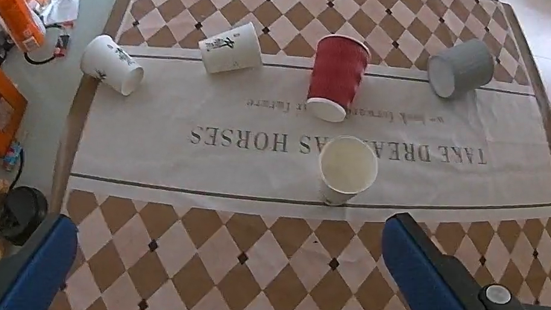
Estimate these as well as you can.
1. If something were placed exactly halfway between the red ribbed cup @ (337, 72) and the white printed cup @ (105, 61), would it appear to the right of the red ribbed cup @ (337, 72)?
no
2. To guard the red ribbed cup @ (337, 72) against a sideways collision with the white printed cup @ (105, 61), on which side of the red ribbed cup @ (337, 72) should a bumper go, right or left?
left
